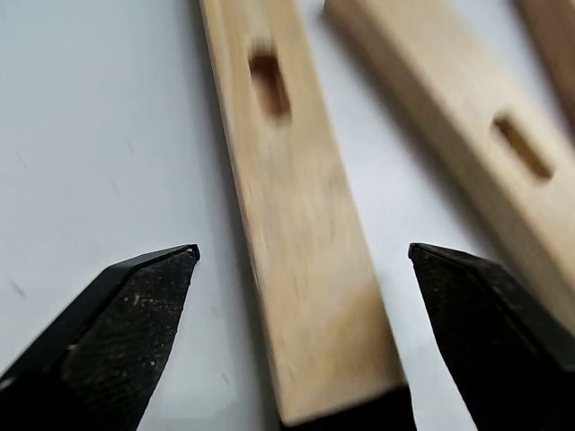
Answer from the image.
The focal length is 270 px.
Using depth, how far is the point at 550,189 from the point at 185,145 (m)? 0.158 m.
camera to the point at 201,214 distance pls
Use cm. 11.0 cm.
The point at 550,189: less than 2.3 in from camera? Nope.
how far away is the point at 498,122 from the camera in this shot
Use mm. 126 mm.
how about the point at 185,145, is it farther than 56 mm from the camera Yep.
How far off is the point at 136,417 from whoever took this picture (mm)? 65 mm.
